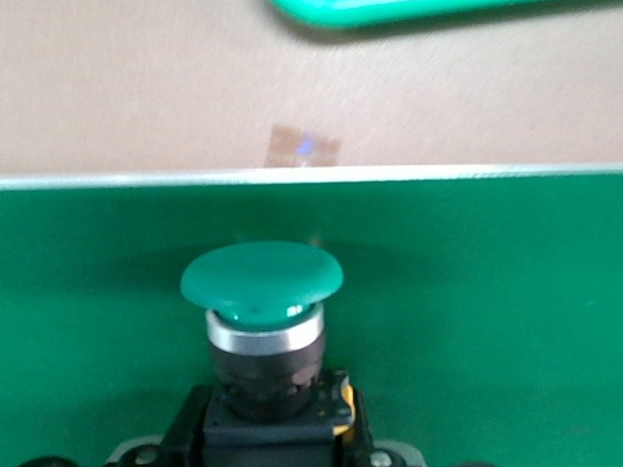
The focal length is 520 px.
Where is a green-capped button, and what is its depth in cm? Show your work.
Pixel: (261, 285)
Endpoints: (181, 286), (339, 286)
Apparent span = 339 - 181 = 158 px
Actual span ≈ 3.9 cm
Depth = focal length × actual span / apparent span = 520 × 3.9 / 158 = 12.8 cm
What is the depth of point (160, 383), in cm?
15.7
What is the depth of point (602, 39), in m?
0.206
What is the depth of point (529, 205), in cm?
14.6
